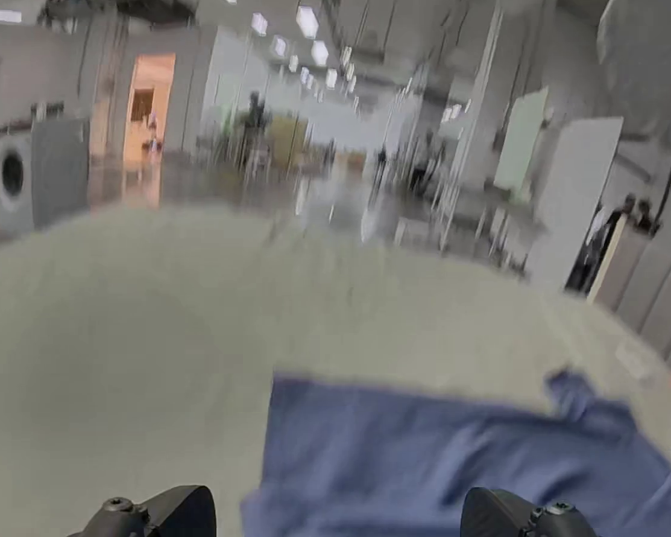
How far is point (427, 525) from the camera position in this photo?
0.785ft

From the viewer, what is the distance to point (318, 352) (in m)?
0.48

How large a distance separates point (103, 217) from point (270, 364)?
0.87m

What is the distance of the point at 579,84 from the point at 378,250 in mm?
7758

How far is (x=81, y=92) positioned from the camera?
5577 millimetres

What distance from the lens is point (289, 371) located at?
420mm

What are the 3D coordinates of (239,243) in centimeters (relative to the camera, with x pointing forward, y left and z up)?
(86.1, 24.5, 6.9)

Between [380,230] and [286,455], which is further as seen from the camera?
[380,230]

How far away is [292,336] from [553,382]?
48.1 centimetres

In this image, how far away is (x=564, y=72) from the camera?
5.48 metres

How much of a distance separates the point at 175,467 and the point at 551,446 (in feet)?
1.49

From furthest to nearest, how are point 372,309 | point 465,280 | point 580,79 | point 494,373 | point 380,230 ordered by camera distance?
point 580,79 → point 380,230 → point 465,280 → point 372,309 → point 494,373

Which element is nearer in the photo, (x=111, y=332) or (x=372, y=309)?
(x=111, y=332)

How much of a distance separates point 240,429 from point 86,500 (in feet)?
0.56

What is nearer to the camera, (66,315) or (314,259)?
(66,315)

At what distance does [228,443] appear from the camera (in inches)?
11.65

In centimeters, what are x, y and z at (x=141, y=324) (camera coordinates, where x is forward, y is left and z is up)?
(44.8, 28.4, -7.2)

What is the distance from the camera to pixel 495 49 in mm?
5109

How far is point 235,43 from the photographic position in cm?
614.5

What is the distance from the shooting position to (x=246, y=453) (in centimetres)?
28.9

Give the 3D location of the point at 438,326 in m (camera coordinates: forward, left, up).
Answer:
(0.649, -0.203, -0.109)

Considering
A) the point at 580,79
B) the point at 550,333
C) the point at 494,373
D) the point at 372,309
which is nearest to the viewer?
the point at 494,373

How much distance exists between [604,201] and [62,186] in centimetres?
425.1
